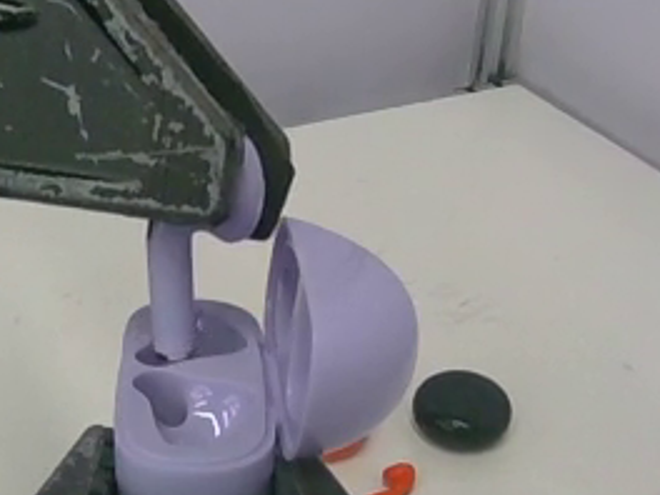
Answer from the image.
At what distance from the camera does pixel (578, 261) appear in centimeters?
64.9 cm
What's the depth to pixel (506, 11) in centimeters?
91.6 cm
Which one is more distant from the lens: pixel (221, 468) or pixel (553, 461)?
pixel (553, 461)
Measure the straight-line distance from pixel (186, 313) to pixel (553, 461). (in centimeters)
38.9 cm
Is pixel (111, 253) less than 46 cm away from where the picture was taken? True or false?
false
